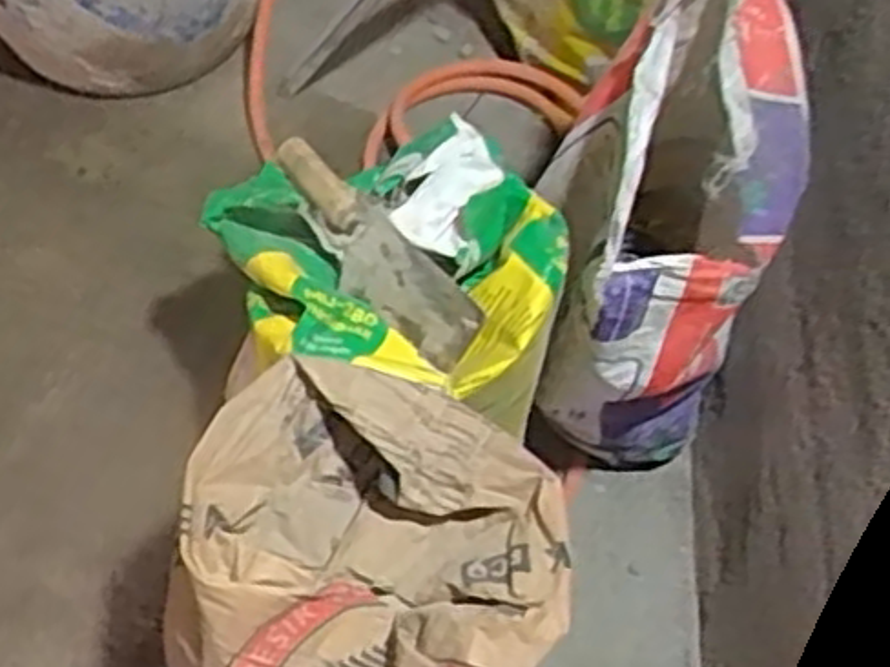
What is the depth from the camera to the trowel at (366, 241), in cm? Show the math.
Edges: (274, 158), (466, 350)
True span across the view: about 24.8 cm
Span in pixels = sqrt((466 - 274)^2 + (350 - 158)^2) = 272 px
Focal length: about 1120 px
Depth = focal length * true span / span in pixels = 1120 * 24.8 / 272 = 102.1 cm
